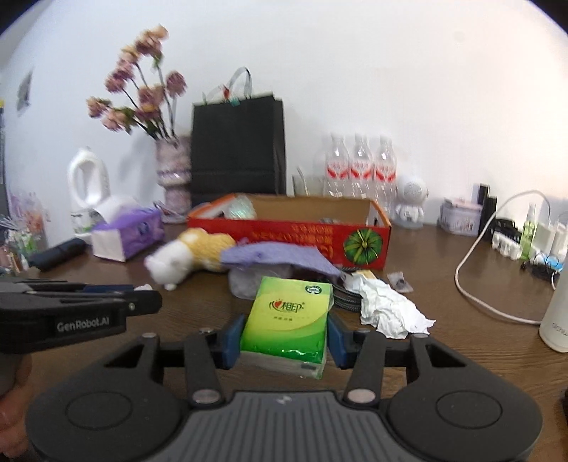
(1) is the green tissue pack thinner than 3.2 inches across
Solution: Yes
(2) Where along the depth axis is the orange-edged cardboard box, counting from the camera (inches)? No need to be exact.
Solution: 15 inches
